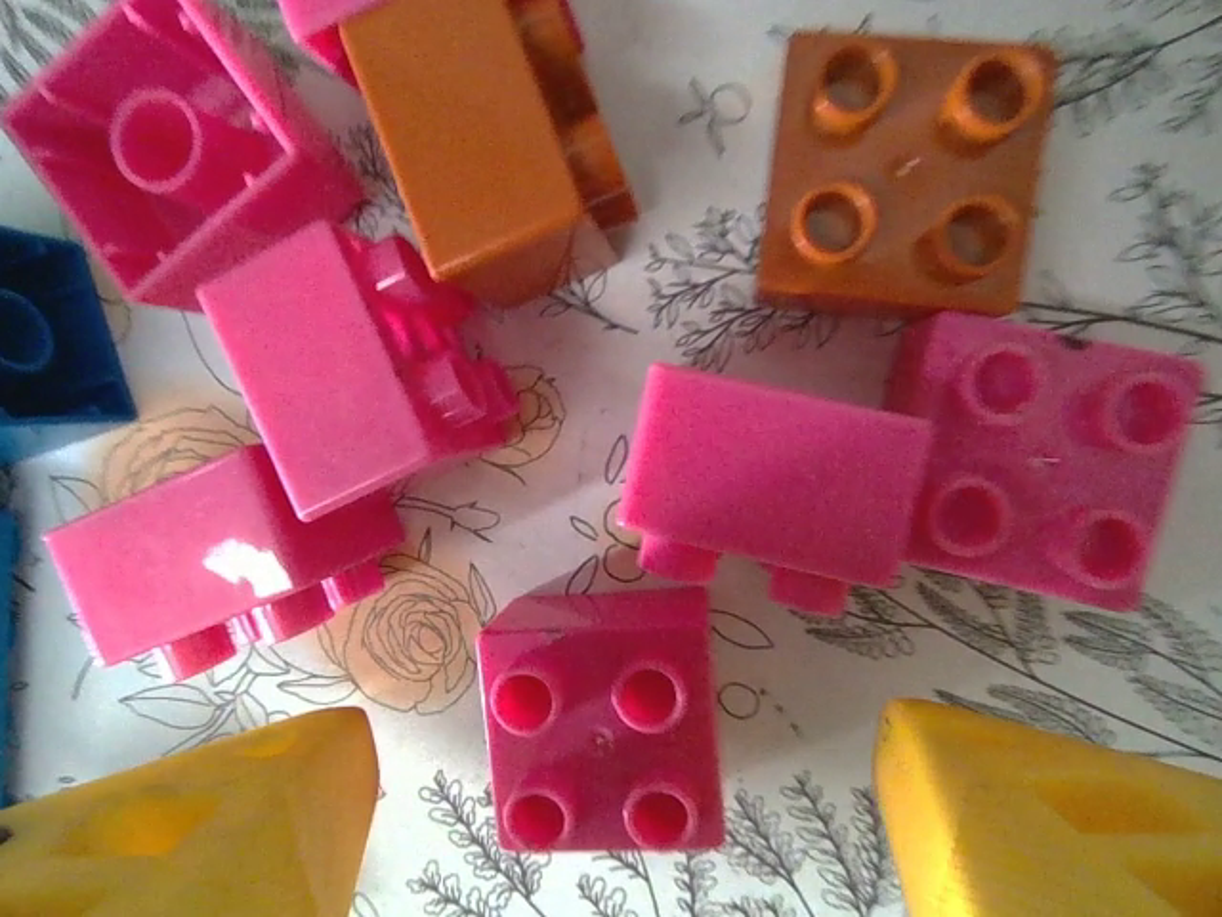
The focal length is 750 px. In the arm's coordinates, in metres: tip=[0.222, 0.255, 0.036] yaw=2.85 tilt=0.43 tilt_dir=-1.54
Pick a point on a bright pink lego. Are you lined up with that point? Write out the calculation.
Bright pink lego: at (600, 721)
Where the gripper would land: (628, 735)
Gap right in the image ≈ -0.003 m
Gap up in the image ≈ 0.001 m
Image right, in the arm's axes = (cos(yaw), sin(yaw)) = (cos(2.85), sin(2.85)) = (-0.958, 0.287)
Image up, in the arm's axes = (-sin(yaw), cos(yaw)) = (-0.287, -0.958)
Move = gap right × image right + gap up × image up = -0.003 × (-0.958, 0.287) + 0.001 × (-0.287, -0.958) = (0.003, -0.002) m
Target = tip + move = (0.222, 0.255) + (0.003, -0.002) = (0.225, 0.253) m
Length of the move = √(0.003² + (-0.002)²) = 0.004 m
Lined up (within 0.02 m)? 0.004 < 0.02, so yes
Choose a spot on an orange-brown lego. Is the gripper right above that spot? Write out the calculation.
Orange-brown lego: at (909, 138)
Where the gripper would land: (628, 735)
Gap right in the image ≈ 0.035 m
Gap up in the image ≈ 0.073 m
Image right, in the arm's axes = (cos(yaw), sin(yaw)) = (cos(2.85), sin(2.85)) = (-0.958, 0.287)
Image up, in the arm's axes = (-sin(yaw), cos(yaw)) = (-0.287, -0.958)
Move = gap right × image right + gap up × image up = 0.035 × (-0.958, 0.287) + 0.073 × (-0.287, -0.958) = (-0.054, -0.060) m
Target = tip + move = (0.222, 0.255) + (-0.054, -0.060) = (0.168, 0.195) m
Length of the move = √((-0.054)² + (-0.060)²) = 0.081 m
Lined up (within 0.02 m)? 0.081 ≥ 0.02, so no
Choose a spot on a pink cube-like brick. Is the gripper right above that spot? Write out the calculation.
Pink cube-like brick: at (1058, 430)
Where the gripper would land: (628, 735)
Gap right in the image ≈ 0.052 m
Gap up in the image ≈ 0.038 m
Image right, in the arm's axes = (cos(yaw), sin(yaw)) = (cos(2.85), sin(2.85)) = (-0.958, 0.287)
Image up, in the arm's axes = (-sin(yaw), cos(yaw)) = (-0.287, -0.958)
Move = gap right × image right + gap up × image up = 0.052 × (-0.958, 0.287) + 0.038 × (-0.287, -0.958) = (-0.061, -0.021) m
Target = tip + move = (0.222, 0.255) + (-0.061, -0.021) = (0.161, 0.234) m
Length of the move = √((-0.061)² + (-0.021)²) = 0.065 m
Lined up (within 0.02 m)? 0.065 ≥ 0.02, so no
